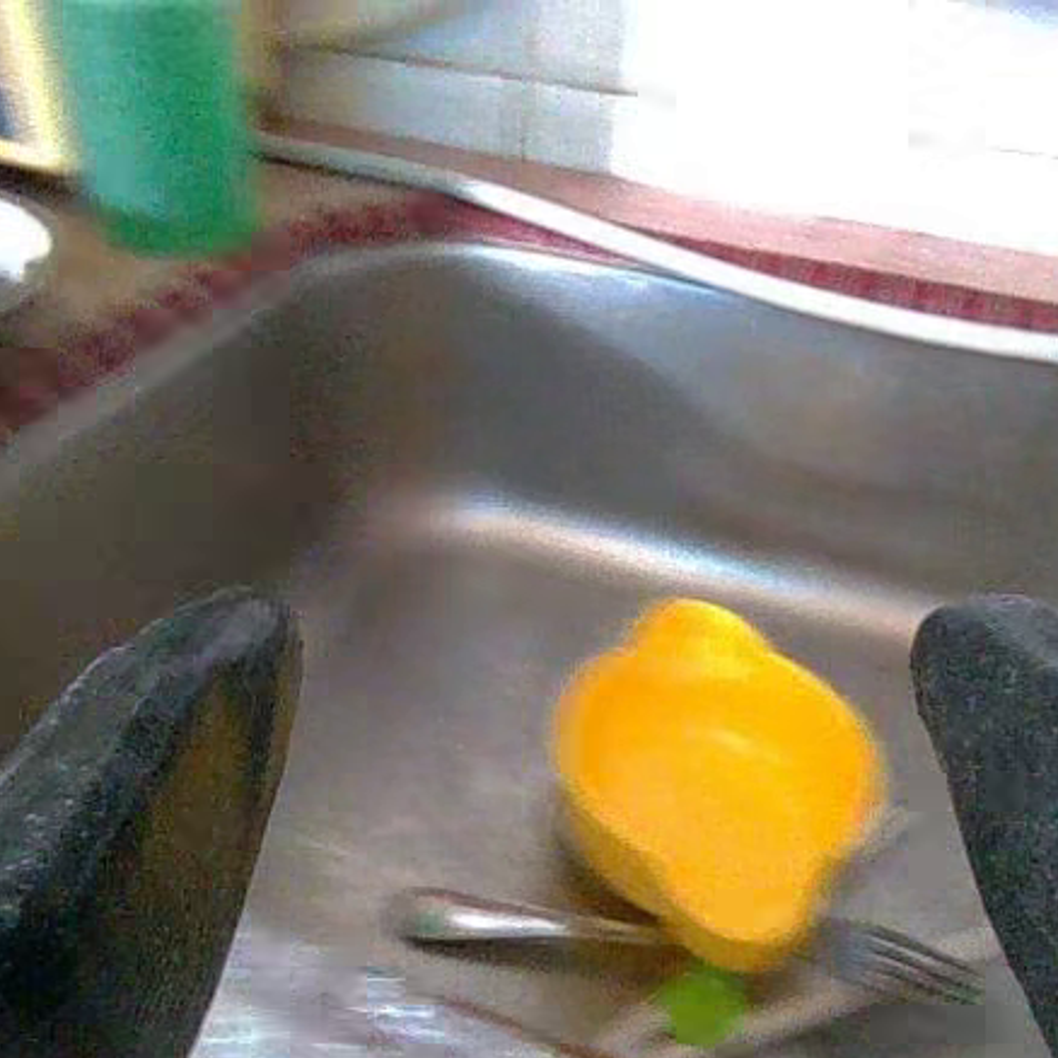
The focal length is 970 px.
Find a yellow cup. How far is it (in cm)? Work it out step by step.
Pixel: (713, 766)
Endpoints: (573, 678), (833, 875)
Size in pixels = √((833 − 573)² + (875 − 678)²) = 326 px
Real size ≈ 10.6 cm
Depth = focal length × real size ÷ size in pixels = 970 × 10.6 ÷ 326 = 31.5 cm
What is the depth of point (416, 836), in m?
0.352
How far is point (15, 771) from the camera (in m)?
0.066
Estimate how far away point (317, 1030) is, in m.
0.110
